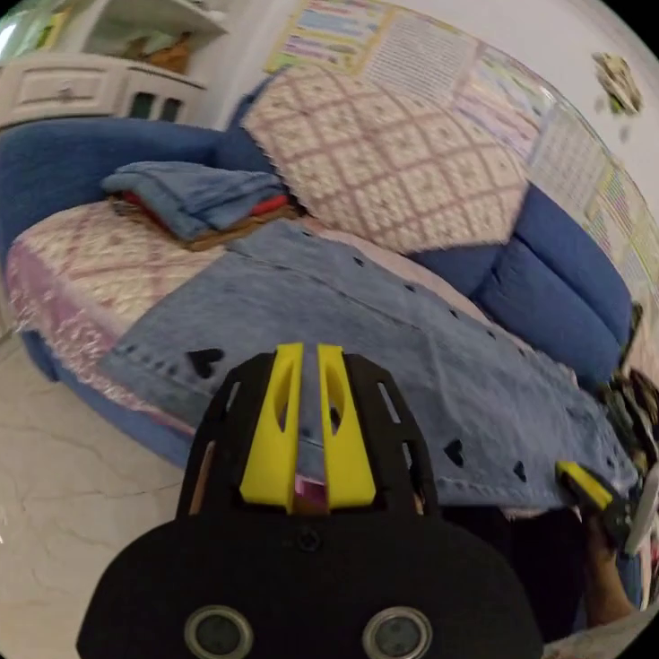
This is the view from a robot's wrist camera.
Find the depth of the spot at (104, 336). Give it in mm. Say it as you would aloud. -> Six hundred seventy-four millimetres
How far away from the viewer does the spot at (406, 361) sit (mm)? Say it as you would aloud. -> One thousand eighty-two millimetres
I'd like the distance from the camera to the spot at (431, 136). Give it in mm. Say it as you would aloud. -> One thousand nine hundred seventy-two millimetres
